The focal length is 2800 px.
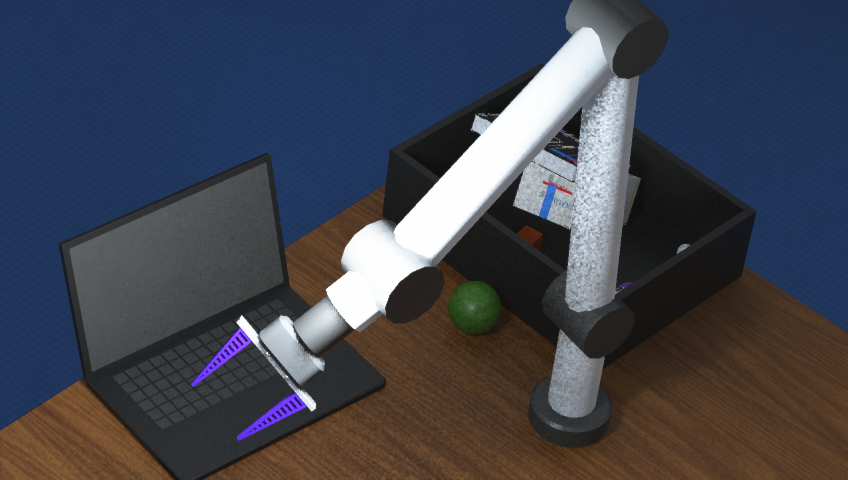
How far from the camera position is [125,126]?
512.3 cm

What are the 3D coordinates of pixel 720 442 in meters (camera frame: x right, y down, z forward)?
(0.381, 0.260, 3.592)

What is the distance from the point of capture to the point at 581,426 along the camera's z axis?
3.54 metres

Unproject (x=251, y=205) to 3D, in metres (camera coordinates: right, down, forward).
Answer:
(-0.224, -0.045, 3.629)

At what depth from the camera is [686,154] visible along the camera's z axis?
17.113 feet

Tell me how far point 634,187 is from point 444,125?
0.904ft

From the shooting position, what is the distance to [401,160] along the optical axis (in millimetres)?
3764

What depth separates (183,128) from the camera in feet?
16.84

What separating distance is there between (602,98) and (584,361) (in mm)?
436

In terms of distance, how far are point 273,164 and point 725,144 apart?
857 millimetres

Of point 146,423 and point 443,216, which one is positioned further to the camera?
point 146,423

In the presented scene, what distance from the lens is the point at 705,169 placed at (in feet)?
17.02

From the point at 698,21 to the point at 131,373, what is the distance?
2.24 metres

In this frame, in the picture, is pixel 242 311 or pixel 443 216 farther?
pixel 242 311

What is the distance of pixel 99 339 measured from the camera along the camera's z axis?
3540 mm

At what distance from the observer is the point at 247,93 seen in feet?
17.15

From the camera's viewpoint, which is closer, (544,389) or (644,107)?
(544,389)

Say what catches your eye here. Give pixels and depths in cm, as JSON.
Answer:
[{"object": "laptop", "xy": [183, 311], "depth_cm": 361.3}]
